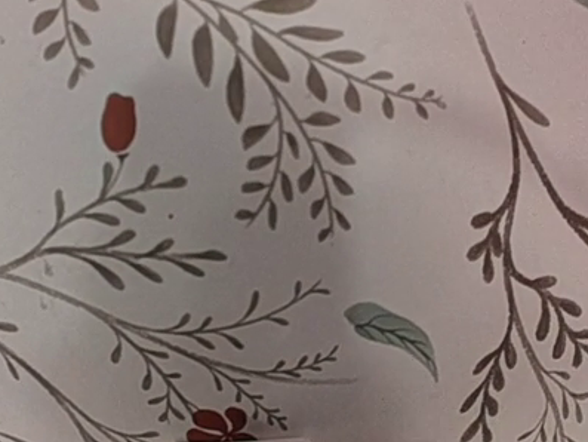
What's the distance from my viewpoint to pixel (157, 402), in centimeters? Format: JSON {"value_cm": 9.1}
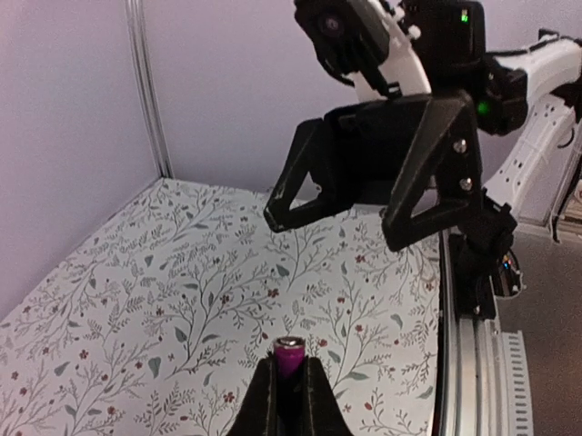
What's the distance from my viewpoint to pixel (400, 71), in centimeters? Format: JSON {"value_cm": 16.6}
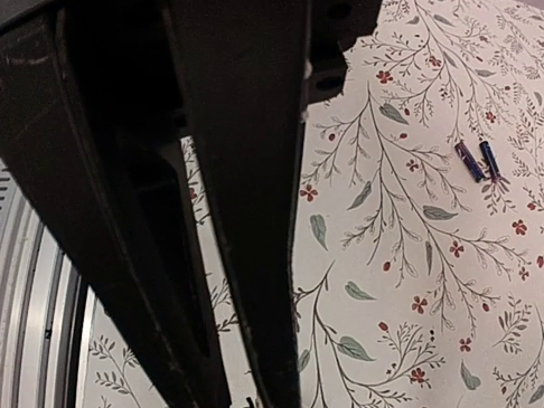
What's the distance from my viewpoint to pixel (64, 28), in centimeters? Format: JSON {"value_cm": 4.5}
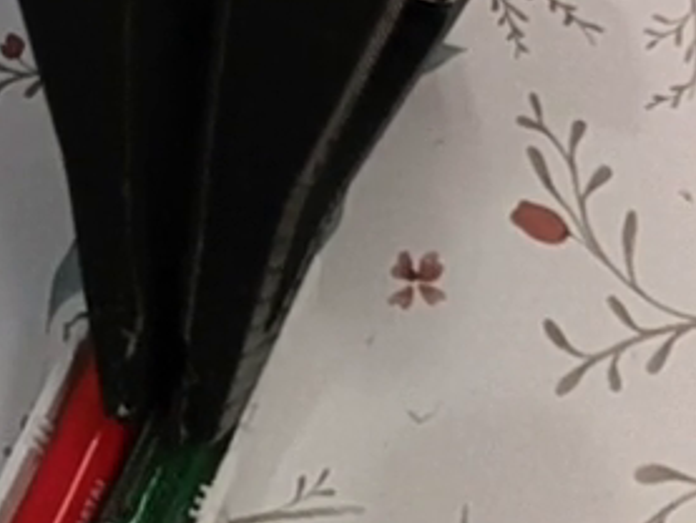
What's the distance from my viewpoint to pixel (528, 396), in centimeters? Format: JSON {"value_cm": 13.9}
